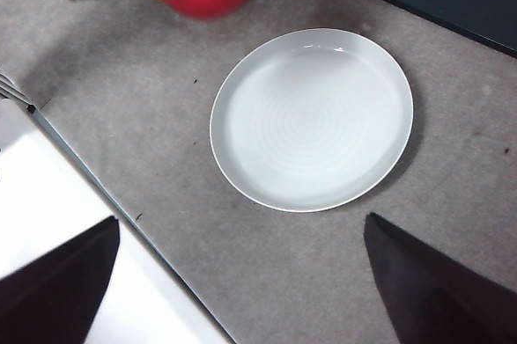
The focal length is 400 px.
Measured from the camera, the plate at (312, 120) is 0.374 metres away.
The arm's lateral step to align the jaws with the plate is 0.066 metres to the right.
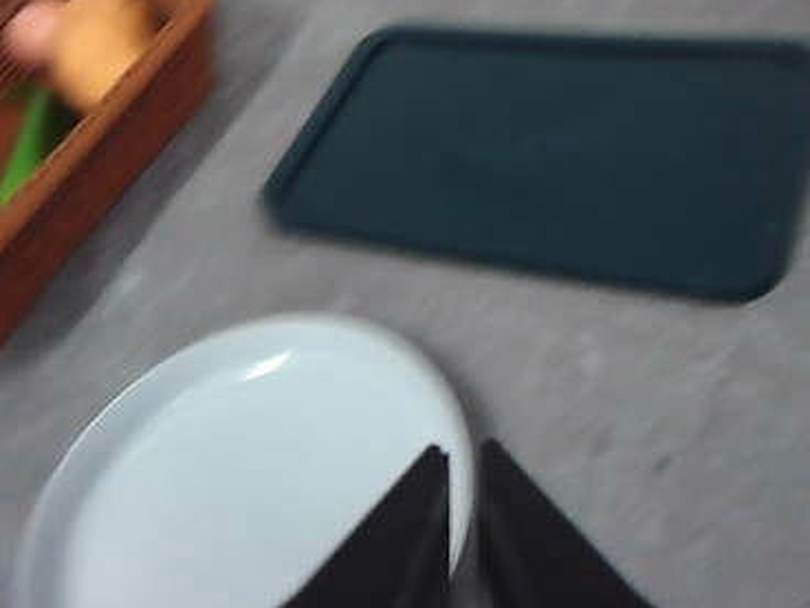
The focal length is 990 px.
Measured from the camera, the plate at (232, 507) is 0.405 metres away.
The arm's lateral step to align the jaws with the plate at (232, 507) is 0.092 metres to the left.
